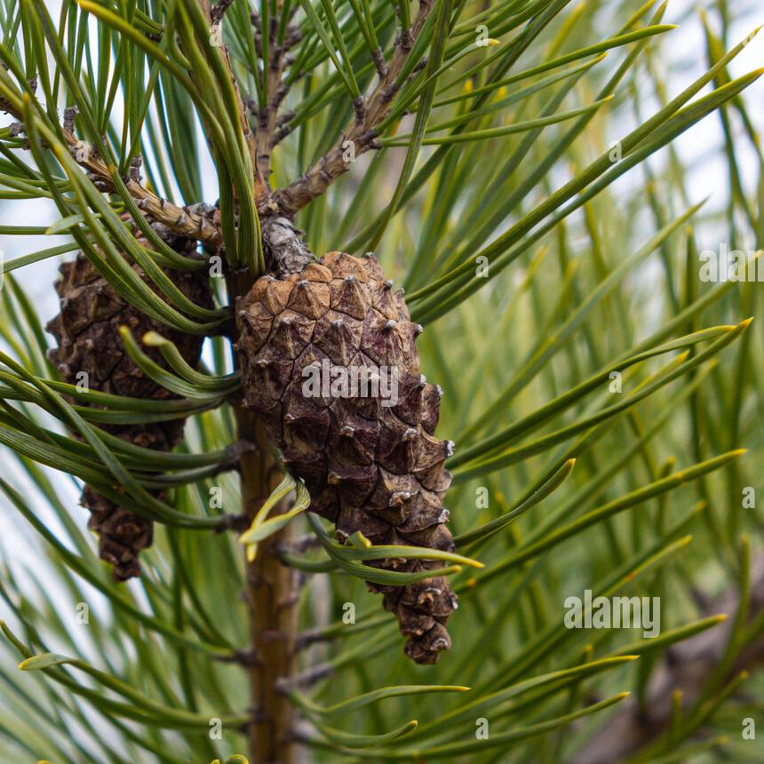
From end to end, how long is the pine cone near <362, 429>?
Approximately 0.051 metres.
distance from camera to the pine cone near <362, 429>?
Approximately 0.167 metres.
